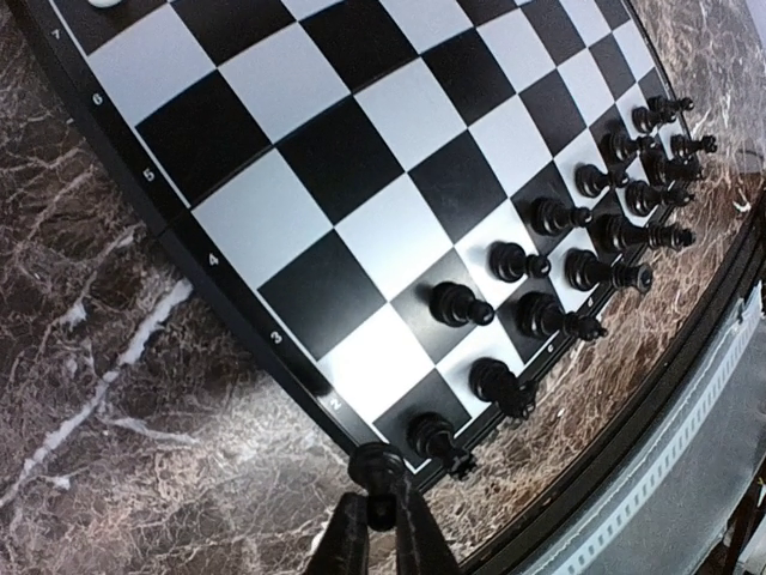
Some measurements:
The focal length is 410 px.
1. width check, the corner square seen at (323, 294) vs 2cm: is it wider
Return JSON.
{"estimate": true}
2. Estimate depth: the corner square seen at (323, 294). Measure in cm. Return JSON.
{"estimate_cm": 13.2}
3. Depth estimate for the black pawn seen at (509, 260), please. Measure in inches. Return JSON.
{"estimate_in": 5.8}
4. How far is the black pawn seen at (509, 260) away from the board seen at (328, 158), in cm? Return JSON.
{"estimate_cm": 7.4}
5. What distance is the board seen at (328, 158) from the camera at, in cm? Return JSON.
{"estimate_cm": 12.6}
